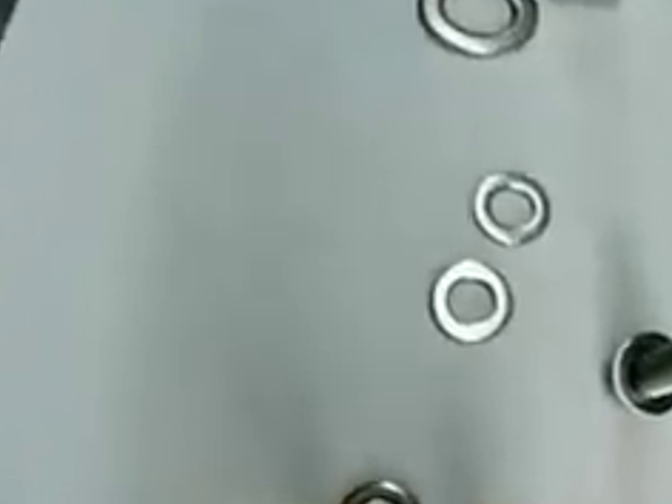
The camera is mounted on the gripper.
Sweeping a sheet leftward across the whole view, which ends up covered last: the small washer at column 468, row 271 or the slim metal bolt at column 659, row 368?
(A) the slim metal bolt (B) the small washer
B
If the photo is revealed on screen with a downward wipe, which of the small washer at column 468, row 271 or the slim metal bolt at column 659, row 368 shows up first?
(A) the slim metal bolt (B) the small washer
B
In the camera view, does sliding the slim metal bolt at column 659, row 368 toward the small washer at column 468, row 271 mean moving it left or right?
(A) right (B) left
B
